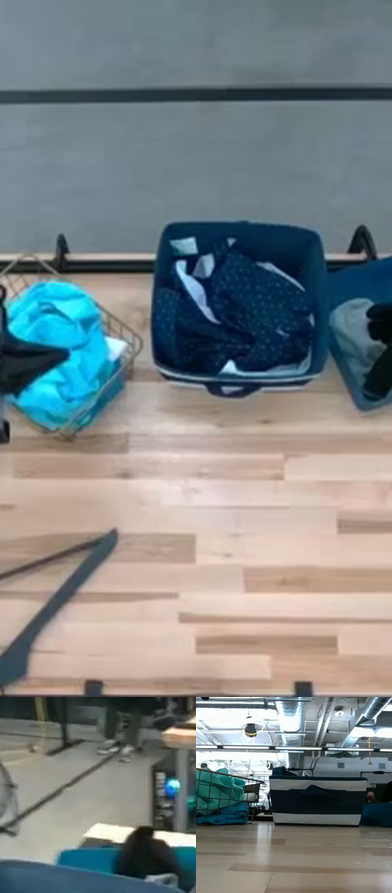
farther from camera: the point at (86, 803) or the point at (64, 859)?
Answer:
point at (86, 803)
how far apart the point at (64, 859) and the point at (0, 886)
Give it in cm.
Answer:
19
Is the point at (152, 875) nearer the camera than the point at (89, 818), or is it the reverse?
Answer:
point at (152, 875)
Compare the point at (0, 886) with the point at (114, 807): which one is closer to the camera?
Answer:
point at (0, 886)
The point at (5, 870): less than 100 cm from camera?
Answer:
yep
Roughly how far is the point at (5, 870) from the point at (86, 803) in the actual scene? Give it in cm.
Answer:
291
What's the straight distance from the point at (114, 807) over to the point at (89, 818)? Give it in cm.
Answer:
26
